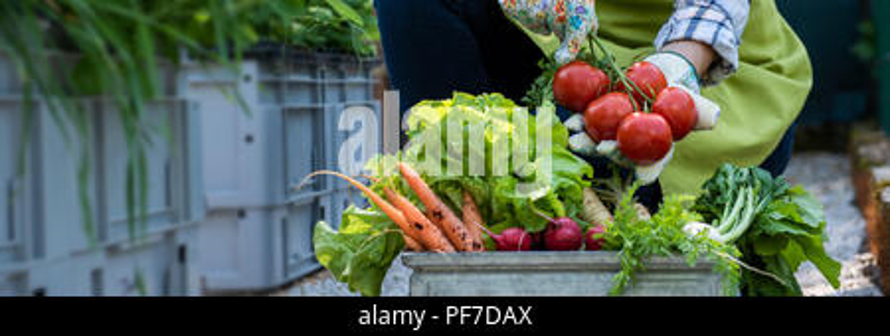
| real distance the leafy greens at (x=475, y=170) to the vegetable crate at (x=552, y=275) | 0.24 m |
| the carrot bunch depth from viewpoint | 2.10 m |
| point (x=705, y=153) vs the leafy greens at (x=475, y=170) nearer | the leafy greens at (x=475, y=170) |
